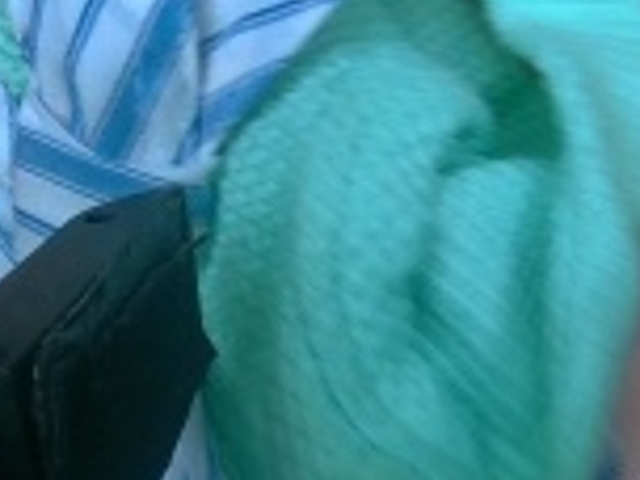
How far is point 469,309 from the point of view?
12.5cm

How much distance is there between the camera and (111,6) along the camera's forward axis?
0.129 m

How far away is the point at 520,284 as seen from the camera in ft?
0.413

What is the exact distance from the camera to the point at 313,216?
129 millimetres

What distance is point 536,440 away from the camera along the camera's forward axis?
12.1 centimetres

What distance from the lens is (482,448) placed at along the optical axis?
0.123m

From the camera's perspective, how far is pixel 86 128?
135mm

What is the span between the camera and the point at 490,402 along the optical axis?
0.123 metres

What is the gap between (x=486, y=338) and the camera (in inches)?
4.89
